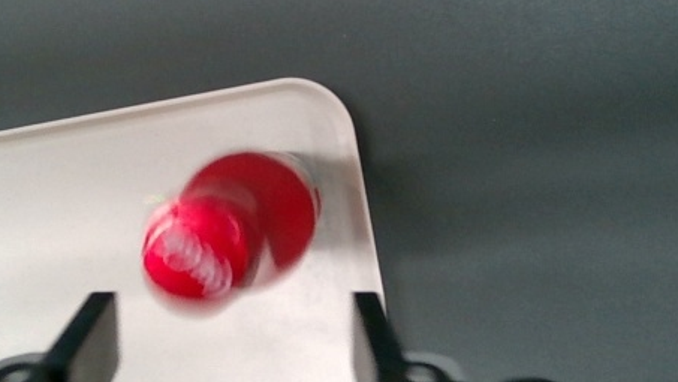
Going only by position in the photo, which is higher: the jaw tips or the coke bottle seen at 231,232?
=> The coke bottle seen at 231,232.
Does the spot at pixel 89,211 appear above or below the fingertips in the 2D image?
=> Above.
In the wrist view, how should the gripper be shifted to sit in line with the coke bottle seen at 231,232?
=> Right: 0.002 m; up: 0.028 m.
